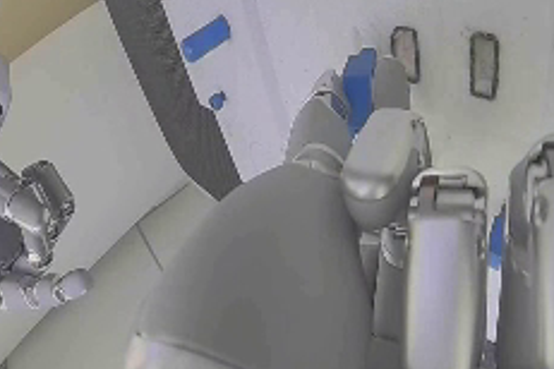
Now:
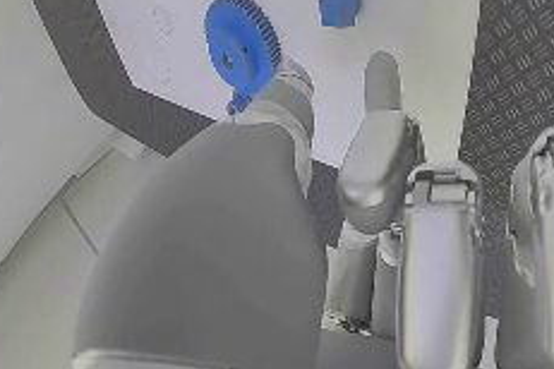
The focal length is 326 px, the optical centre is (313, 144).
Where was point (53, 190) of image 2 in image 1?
[133, 219]
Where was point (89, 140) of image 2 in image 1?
[171, 176]
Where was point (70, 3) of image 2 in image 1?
[180, 95]
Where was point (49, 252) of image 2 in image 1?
[124, 279]
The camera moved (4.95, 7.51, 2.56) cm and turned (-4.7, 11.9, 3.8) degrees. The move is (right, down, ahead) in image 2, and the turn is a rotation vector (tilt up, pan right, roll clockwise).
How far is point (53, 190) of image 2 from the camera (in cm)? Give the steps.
Same point in image 1: (133, 219)
Lens distortion: too large to triangulate
Depth ≈ 112.0 cm
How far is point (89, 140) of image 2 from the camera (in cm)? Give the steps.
Same point in image 1: (171, 176)
Lens distortion: too large to triangulate
Depth ≈ 125.7 cm
